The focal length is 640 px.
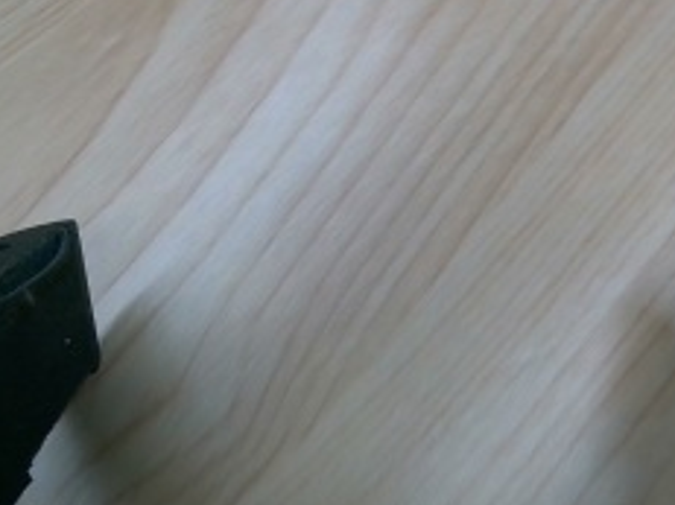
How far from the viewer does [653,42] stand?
0.387 feet

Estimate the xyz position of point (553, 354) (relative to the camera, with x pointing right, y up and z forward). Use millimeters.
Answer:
(33, -16, 95)

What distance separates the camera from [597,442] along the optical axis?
0.090 meters

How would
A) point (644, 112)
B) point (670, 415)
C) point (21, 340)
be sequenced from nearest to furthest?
point (21, 340) < point (670, 415) < point (644, 112)

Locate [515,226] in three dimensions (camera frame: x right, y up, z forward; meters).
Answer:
(0.029, 0.004, 0.104)

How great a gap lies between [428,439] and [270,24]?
81 mm

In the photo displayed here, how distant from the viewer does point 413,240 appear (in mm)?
103

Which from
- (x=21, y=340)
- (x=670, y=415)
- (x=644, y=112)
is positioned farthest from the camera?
(x=644, y=112)

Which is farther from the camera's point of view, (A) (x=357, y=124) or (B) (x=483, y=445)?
(A) (x=357, y=124)

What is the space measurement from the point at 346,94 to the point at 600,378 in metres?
0.064

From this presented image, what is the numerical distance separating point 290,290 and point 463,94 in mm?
48

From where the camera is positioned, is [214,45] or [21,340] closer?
[21,340]

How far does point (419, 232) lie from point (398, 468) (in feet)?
0.122

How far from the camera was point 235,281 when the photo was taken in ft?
0.332

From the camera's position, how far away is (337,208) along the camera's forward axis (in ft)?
0.347

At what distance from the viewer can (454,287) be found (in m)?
0.100

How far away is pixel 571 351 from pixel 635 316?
0.040ft

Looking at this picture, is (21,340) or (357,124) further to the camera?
(357,124)

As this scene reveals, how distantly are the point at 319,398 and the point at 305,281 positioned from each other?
1.9 centimetres

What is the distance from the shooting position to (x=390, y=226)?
0.104 m

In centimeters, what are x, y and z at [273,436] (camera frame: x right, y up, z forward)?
(-0.9, -2.7, 9.2)

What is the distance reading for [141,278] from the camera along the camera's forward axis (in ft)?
0.334

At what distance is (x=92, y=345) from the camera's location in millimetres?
94
